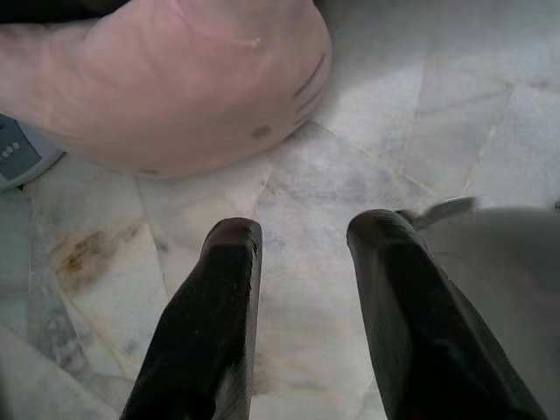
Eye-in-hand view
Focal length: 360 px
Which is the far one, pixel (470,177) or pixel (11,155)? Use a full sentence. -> Of pixel (470,177) and pixel (11,155), the more distant from the viewpoint is pixel (11,155).
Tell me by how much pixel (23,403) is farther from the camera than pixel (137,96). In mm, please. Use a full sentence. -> The depth of pixel (23,403) minus the depth of pixel (137,96) comes out to 426 mm.
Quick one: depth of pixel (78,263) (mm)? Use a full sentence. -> From where the picture was taken, pixel (78,263) is about 760 mm away.
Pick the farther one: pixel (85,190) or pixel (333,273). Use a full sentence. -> Looking at pixel (85,190) and pixel (333,273), the one further back is pixel (85,190).
